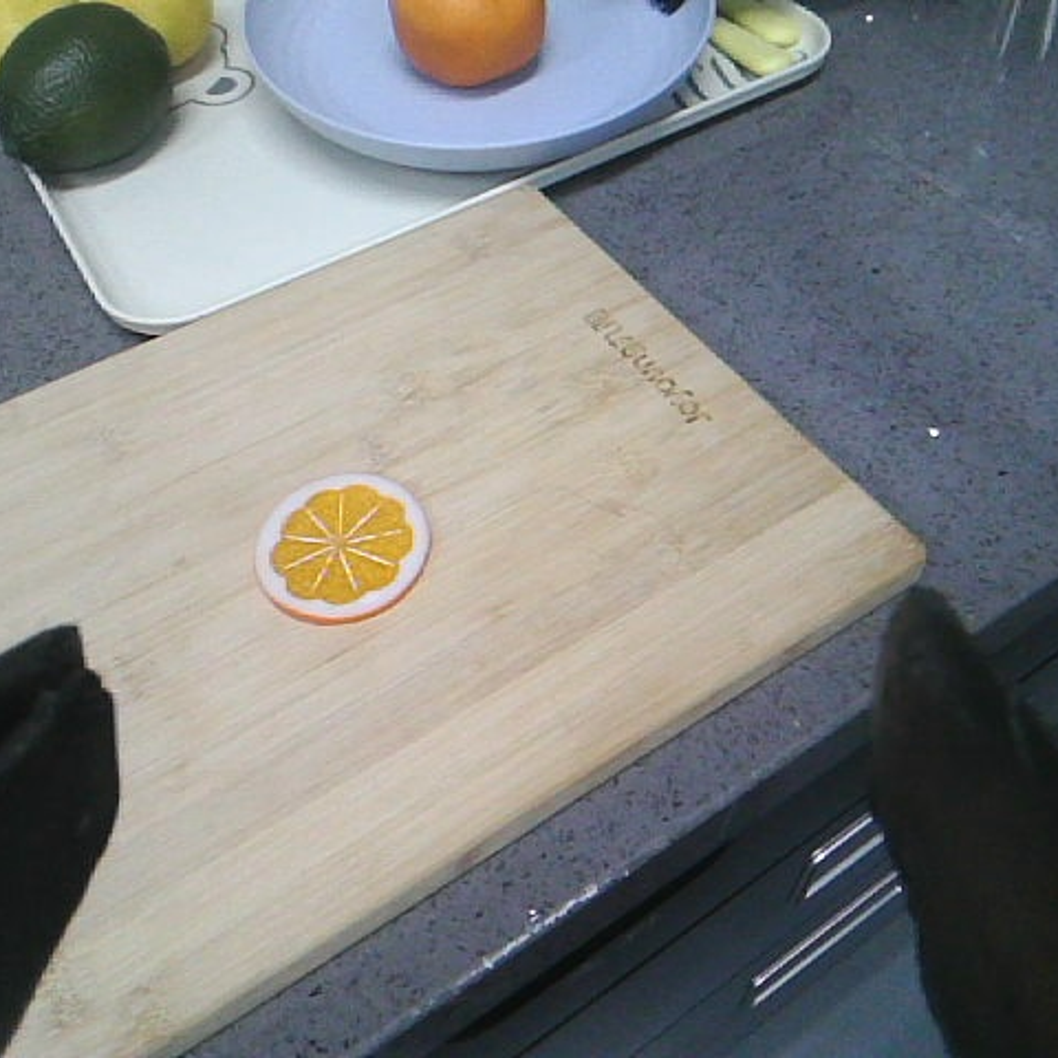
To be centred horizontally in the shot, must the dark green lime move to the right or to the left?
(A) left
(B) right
B
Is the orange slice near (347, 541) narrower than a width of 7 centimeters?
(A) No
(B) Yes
B
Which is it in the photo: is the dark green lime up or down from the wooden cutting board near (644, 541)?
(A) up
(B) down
A
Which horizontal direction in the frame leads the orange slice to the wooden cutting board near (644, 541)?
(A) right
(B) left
A
